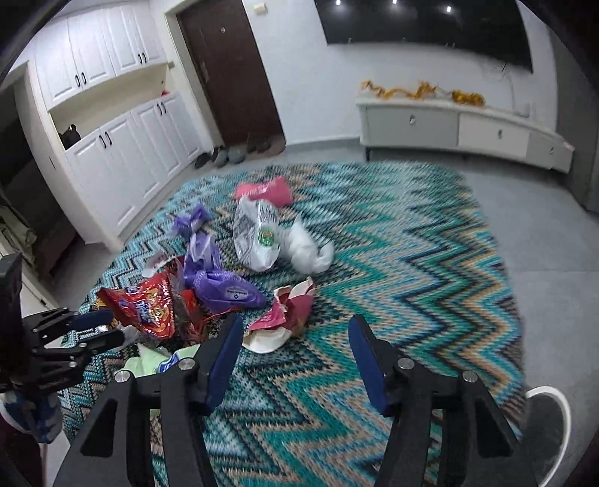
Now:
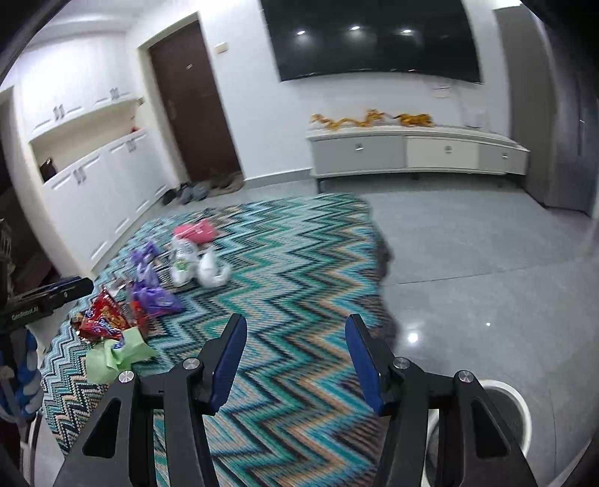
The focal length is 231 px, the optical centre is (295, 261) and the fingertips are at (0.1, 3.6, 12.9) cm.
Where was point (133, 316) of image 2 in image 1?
[185, 312]
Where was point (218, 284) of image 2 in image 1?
[320, 268]
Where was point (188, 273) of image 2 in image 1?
[273, 251]
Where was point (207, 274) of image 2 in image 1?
[308, 254]
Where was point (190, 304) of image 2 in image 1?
[272, 296]
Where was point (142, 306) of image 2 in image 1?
[200, 299]
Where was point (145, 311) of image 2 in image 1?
[204, 306]
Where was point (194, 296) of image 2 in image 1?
[279, 285]
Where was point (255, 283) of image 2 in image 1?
[372, 270]
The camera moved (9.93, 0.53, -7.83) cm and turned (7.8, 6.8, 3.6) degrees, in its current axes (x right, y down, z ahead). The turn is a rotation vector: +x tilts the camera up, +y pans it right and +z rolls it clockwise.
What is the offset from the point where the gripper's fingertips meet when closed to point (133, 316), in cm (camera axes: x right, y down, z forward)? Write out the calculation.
Same point in image 1: (185, 312)
Lens distortion: too large to triangulate
Depth by eye ≈ 24.2 cm
Right of the camera ≈ -21.3 cm
Down from the camera ≈ 7.2 cm
Offset = (right, down, depth) - fingertips = (-21.3, 7.2, 24.2) - (0.1, 3.6, 12.9) = (-21.4, 3.6, 11.3) cm
Between the fingers? no
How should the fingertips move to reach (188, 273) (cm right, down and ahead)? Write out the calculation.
Same point in image 1: (273, 251)
Lens distortion: too large to triangulate
Depth by eye ≈ 28.1 cm
Right of the camera ≈ -14.2 cm
Down from the camera ≈ 1.6 cm
Offset = (right, down, depth) - fingertips = (-14.2, 1.6, 28.1) - (0.1, 3.6, 12.9) = (-14.3, -2.0, 15.2) cm
Between the fingers? no
